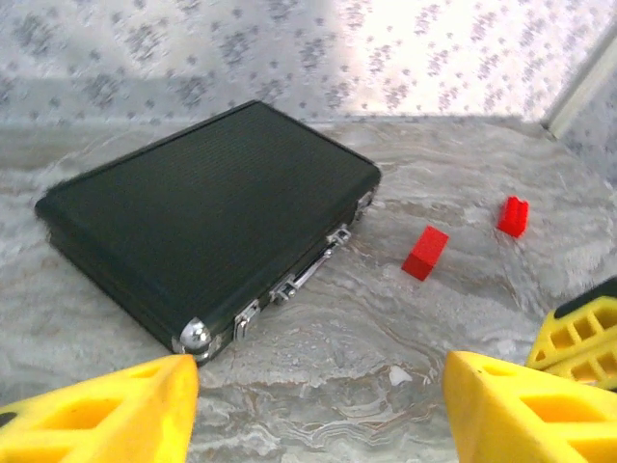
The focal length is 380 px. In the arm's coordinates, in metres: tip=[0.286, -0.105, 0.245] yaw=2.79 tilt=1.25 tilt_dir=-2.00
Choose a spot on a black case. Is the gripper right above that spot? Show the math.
Black case: at (203, 232)
Going straight down, the gripper lands: below the picture
Offset right in the picture ~ -0.066 m
Offset up in the picture ~ 0.190 m
Picture right, in the arm's axes = (cos(yaw), sin(yaw)) = (cos(2.79), sin(2.79)) = (-0.939, 0.344)
Picture up, in the arm's axes = (-sin(yaw), cos(yaw)) = (-0.344, -0.939)
Move = offset right * picture right + offset up * picture up = -0.066 * (-0.939, 0.344) + 0.190 * (-0.344, -0.939) = (-0.003, -0.201) m
Goal = tip + move = (0.286, -0.105) + (-0.003, -0.201) = (0.283, -0.306) m
Length of the move = sqrt((-0.003)**2 + (-0.201)**2) = 0.201 m
Lined up (within 0.02 m)? 0.201 >= 0.02, so no
